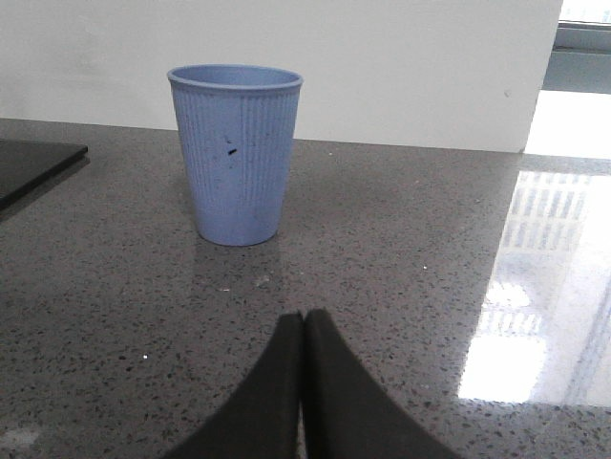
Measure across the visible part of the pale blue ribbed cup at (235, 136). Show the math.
Actual size ≈ 12.5 cm
Endpoints: (235, 65), (235, 245)
Apparent size = 245 − 65 = 180 px
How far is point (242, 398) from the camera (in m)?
0.08
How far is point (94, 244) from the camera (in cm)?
30.8
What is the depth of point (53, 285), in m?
0.26
